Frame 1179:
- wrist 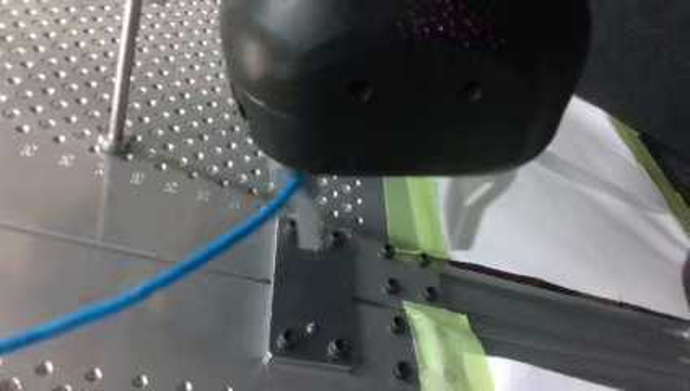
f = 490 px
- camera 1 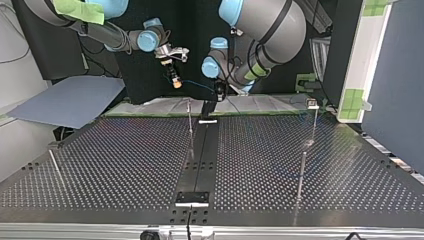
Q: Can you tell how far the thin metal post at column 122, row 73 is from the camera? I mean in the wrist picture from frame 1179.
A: 277 millimetres.
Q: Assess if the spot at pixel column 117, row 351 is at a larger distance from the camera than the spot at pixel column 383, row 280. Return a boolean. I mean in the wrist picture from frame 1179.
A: False
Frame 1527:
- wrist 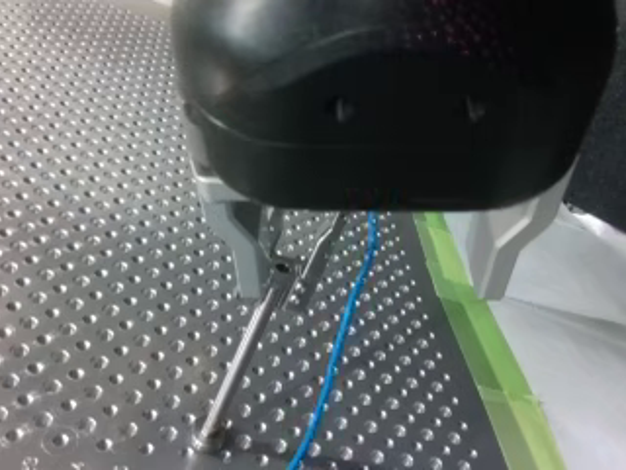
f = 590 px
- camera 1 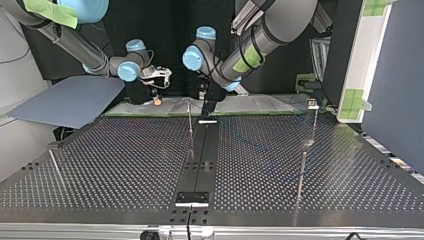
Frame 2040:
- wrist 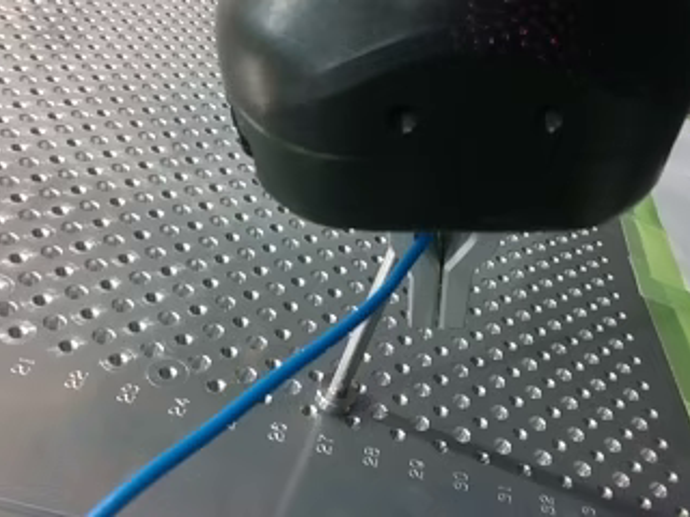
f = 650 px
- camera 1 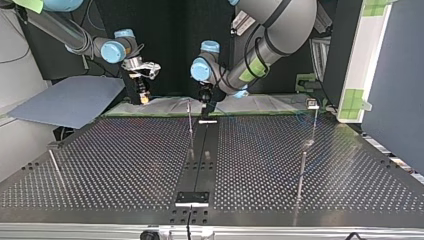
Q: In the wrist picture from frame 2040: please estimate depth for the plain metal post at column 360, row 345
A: 263 millimetres.
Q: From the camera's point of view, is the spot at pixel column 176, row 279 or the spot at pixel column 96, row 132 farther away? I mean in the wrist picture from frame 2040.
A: The spot at pixel column 96, row 132.
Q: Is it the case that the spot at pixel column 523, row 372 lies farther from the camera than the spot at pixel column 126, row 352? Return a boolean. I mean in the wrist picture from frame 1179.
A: True
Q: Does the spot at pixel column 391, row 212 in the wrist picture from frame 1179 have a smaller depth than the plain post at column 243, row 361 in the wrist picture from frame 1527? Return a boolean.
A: False
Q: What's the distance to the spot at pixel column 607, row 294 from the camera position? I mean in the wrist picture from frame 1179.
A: 441 millimetres.
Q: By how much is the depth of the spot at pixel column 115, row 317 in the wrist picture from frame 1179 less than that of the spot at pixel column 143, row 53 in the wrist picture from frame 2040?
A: 246 millimetres.
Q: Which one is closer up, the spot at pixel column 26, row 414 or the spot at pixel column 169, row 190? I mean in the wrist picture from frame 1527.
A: The spot at pixel column 26, row 414.
